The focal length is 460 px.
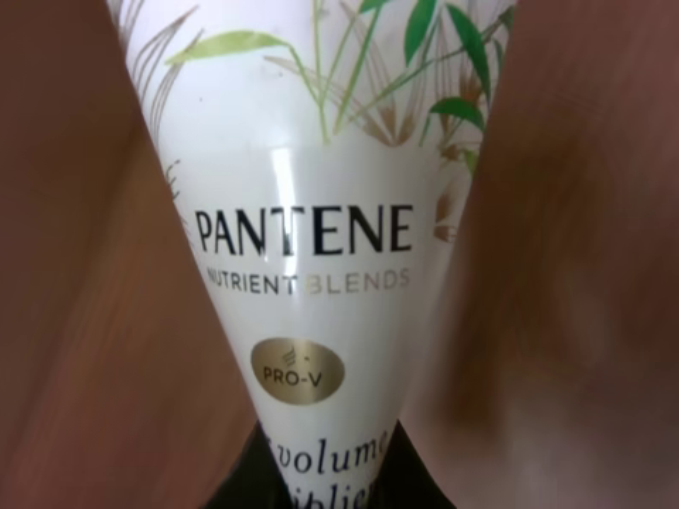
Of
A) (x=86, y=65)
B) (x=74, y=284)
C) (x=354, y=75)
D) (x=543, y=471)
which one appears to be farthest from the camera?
(x=74, y=284)

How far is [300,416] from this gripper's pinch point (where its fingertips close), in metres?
0.036

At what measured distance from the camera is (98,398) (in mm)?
327

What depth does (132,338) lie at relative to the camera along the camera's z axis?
1.049 ft

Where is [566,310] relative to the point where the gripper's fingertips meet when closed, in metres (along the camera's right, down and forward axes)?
(0.111, -0.008, 0.126)

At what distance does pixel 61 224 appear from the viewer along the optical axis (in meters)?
0.329

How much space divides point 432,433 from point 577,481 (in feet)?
0.224

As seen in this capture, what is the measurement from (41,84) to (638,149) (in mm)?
351

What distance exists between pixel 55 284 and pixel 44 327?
0.035 metres

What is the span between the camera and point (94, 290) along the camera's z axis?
0.338 metres

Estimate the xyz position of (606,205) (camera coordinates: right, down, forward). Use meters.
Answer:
(0.126, -0.023, 0.219)

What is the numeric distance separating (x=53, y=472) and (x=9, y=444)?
0.050m

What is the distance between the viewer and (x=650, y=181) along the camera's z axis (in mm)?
213

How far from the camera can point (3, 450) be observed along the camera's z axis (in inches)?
13.91

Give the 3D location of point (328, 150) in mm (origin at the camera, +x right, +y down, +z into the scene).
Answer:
(-1, -12, 55)

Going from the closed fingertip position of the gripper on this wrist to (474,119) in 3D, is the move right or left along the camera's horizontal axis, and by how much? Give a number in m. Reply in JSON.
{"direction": "right", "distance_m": 0.021}

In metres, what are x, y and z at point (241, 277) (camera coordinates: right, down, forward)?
(-0.013, 0.003, 0.060)

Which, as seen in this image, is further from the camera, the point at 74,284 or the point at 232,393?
the point at 74,284

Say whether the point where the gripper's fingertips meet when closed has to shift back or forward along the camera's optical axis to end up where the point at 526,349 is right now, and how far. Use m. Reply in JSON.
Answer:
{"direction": "forward", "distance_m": 0.131}

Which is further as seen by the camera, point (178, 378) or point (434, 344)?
point (178, 378)

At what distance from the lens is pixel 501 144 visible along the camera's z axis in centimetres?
23.9

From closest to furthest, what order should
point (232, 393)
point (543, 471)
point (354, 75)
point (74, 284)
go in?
point (354, 75) < point (543, 471) < point (232, 393) < point (74, 284)

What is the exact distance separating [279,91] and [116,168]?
0.329 m

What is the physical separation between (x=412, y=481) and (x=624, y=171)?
21.2 centimetres

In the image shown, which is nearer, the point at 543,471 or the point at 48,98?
the point at 543,471

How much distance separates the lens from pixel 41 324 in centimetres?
34.0

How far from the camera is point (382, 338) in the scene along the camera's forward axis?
0.061 metres
